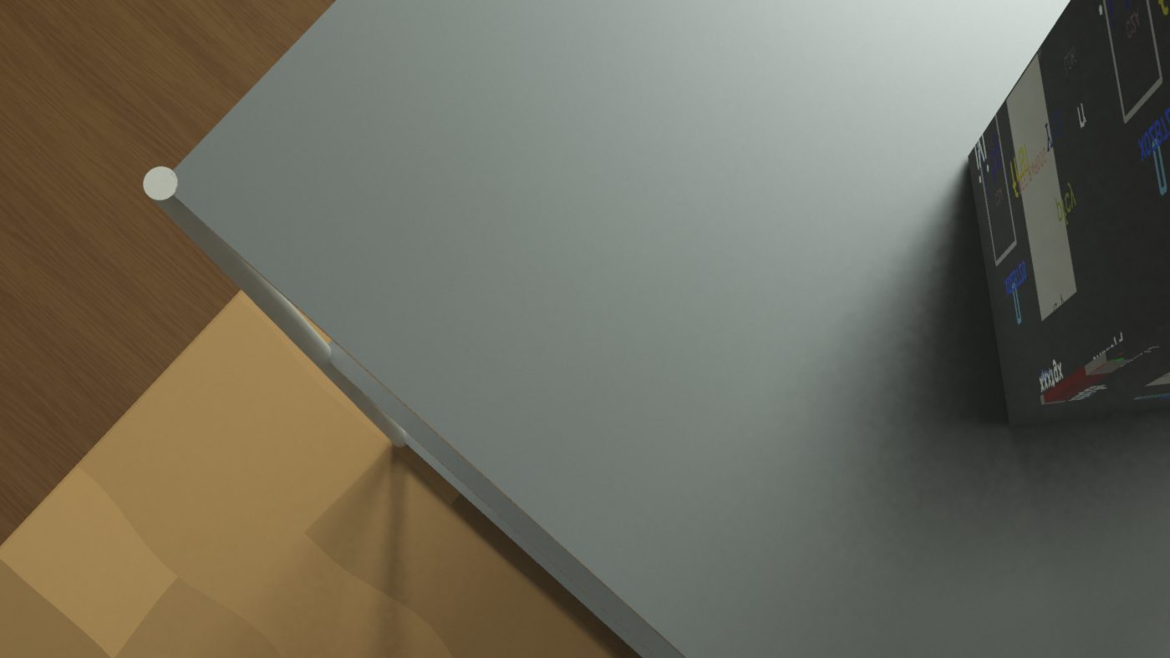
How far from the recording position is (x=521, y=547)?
3.019 feet

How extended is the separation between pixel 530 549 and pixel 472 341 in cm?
48.4

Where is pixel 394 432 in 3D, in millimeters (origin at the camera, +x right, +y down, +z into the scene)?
(-90, 49, 895)

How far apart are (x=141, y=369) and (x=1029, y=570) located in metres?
1.45

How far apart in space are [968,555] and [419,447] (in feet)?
1.71

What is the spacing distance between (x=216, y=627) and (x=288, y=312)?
0.36 metres

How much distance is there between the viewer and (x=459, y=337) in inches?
17.63

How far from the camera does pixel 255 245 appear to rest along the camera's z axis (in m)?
0.45

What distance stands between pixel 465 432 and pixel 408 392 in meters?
0.02

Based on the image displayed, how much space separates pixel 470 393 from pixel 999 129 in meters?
0.14

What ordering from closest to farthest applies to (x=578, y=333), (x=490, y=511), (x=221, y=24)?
(x=578, y=333) < (x=490, y=511) < (x=221, y=24)

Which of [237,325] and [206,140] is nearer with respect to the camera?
[206,140]

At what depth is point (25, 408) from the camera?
178.8cm

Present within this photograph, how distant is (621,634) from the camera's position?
91.2cm

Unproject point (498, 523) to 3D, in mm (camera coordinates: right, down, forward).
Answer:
(-42, 95, 923)

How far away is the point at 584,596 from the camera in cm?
91.5

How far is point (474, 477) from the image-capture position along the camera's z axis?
2.245 feet

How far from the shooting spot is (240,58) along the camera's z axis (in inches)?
72.70

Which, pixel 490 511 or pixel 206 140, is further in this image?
pixel 490 511

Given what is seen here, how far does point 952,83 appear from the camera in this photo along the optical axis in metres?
0.46

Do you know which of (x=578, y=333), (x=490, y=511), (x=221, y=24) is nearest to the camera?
(x=578, y=333)

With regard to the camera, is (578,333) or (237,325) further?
(237,325)

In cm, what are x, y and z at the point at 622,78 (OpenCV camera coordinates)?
(0.9, -6.1, 45.9)
